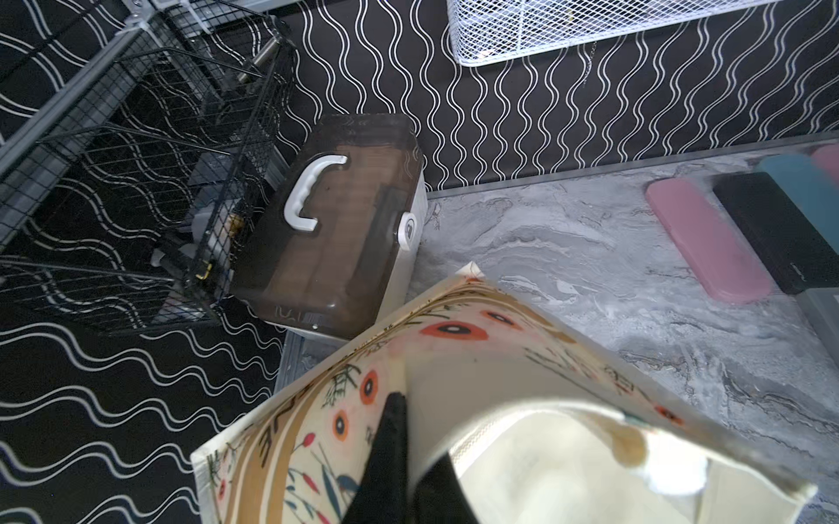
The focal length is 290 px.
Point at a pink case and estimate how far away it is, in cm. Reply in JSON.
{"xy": [729, 271], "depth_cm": 44.9}
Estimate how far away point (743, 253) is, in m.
0.458
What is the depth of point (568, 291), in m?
0.487
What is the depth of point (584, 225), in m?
0.544
